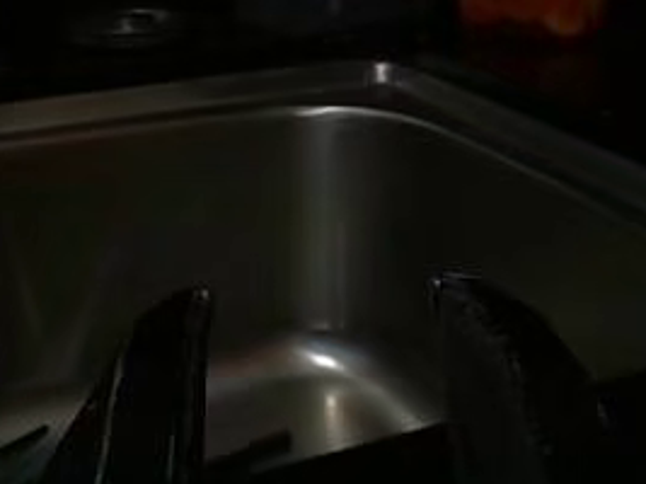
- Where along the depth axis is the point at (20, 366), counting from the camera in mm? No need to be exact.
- 552 mm
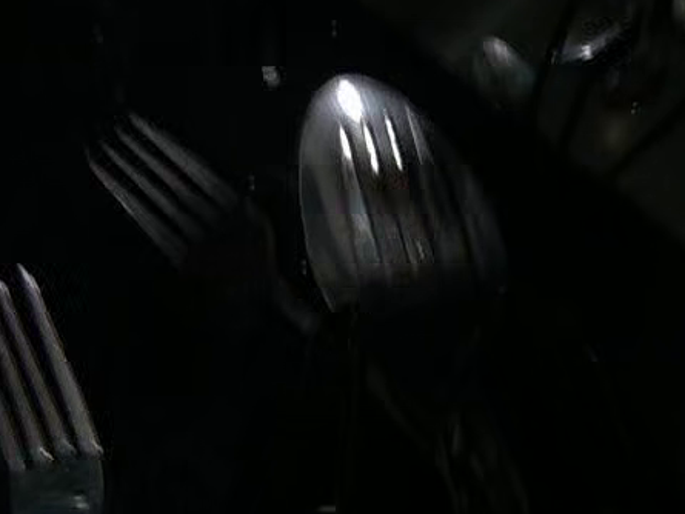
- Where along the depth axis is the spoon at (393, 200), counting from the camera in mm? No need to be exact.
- 126 mm
